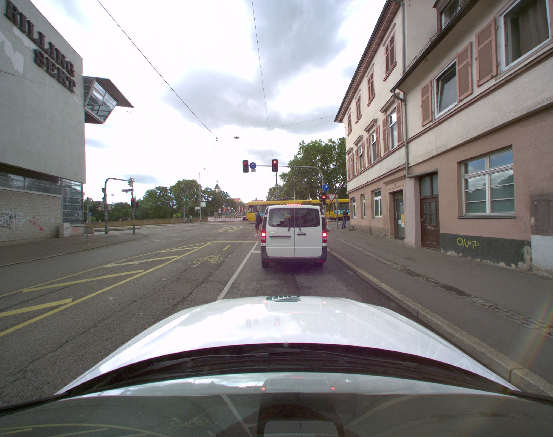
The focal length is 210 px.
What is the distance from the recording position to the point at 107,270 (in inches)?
238

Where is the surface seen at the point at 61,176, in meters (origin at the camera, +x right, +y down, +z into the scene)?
(-16.48, -3.05, 15.58)

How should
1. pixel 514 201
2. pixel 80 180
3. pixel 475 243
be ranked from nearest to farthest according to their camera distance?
1. pixel 514 201
2. pixel 475 243
3. pixel 80 180

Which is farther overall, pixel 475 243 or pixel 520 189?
pixel 475 243

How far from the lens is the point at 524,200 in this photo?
16.3 feet

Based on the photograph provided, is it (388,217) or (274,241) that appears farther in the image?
(388,217)

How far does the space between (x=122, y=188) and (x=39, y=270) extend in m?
13.5

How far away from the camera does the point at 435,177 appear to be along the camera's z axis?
811cm

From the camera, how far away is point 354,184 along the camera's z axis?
17.3 metres

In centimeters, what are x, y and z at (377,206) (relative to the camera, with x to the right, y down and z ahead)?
(650, -70, 1388)

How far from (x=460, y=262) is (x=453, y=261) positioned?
0.17 meters

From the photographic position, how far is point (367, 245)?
9797 millimetres

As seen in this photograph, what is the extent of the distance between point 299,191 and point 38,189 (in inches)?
1451

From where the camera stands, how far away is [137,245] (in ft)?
37.8

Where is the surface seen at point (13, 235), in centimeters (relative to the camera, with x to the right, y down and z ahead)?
(-1690, 112, 1313)

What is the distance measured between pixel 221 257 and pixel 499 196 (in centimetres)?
871

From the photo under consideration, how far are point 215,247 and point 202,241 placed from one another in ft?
8.51

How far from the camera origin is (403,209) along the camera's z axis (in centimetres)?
1000

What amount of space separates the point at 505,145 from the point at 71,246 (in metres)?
19.6

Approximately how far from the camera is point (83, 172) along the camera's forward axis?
706 inches

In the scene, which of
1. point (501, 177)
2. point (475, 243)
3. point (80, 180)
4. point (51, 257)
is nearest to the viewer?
point (501, 177)

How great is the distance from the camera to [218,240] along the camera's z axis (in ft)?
41.7
